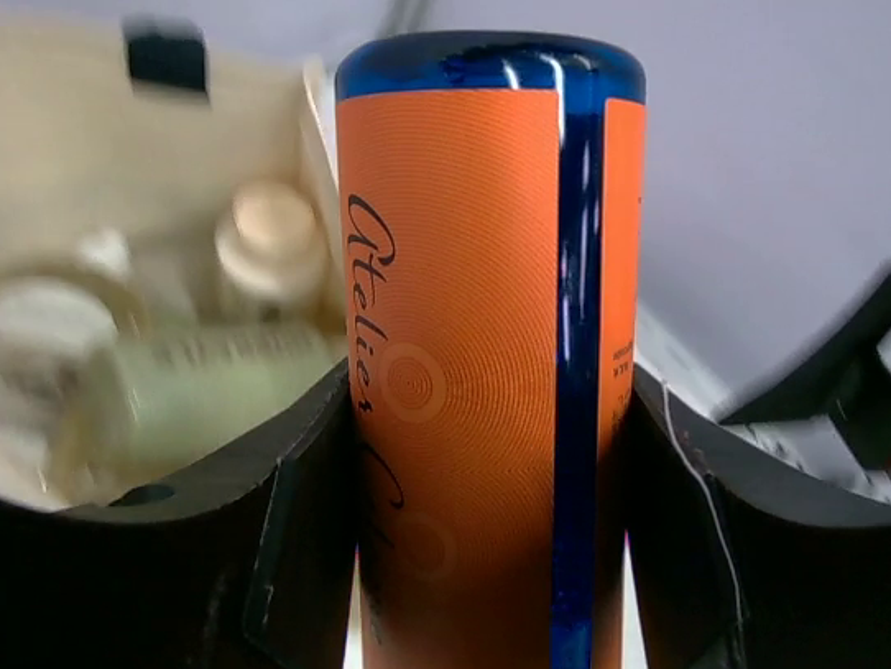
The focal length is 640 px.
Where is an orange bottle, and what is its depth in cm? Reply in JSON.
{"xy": [493, 145], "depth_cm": 8.8}
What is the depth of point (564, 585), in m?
0.101
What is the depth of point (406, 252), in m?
0.094
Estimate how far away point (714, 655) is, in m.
0.079
